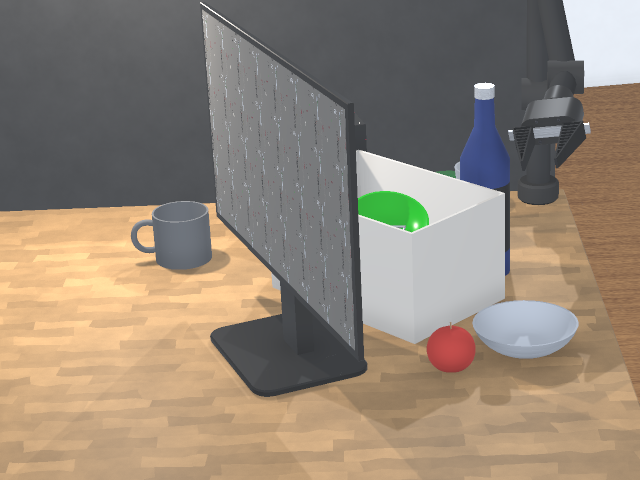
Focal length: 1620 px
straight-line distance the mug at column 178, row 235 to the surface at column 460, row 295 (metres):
0.49
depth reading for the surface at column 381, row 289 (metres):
2.32
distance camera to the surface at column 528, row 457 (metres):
2.01
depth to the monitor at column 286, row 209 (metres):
2.16
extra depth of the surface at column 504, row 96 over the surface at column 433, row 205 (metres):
0.50
